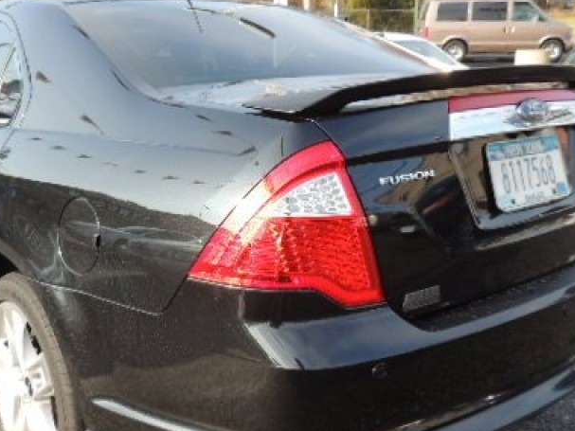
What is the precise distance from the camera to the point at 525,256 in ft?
6.79

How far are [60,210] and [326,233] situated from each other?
0.82 m

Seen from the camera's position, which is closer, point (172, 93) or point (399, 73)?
point (172, 93)

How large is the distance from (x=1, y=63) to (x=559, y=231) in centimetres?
195

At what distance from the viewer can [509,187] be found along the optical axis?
2.01m

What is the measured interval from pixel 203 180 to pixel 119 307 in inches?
15.9

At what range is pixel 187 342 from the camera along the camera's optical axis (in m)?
1.75

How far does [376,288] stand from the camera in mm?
1735

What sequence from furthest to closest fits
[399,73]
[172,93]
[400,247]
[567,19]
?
[567,19]
[399,73]
[172,93]
[400,247]

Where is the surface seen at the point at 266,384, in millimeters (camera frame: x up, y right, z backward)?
(-374, -47, -1649)

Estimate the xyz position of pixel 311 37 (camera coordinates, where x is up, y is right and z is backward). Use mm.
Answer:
(678, 88, -2889)

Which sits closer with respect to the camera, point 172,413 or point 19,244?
point 172,413

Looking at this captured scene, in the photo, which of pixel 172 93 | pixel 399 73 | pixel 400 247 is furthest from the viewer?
pixel 399 73

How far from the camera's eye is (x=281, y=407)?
1652 millimetres

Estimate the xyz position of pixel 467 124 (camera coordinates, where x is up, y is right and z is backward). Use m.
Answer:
(0.23, 0.45, -1.91)

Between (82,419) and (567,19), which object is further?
(567,19)

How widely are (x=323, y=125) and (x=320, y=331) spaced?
0.46 meters

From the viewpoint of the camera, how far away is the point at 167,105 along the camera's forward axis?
6.60ft

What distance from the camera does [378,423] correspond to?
1752mm

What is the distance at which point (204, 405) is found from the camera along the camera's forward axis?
1.76 m

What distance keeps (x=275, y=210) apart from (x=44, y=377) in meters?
1.06

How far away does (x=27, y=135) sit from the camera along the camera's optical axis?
2313 mm

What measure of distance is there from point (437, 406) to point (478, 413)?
166mm
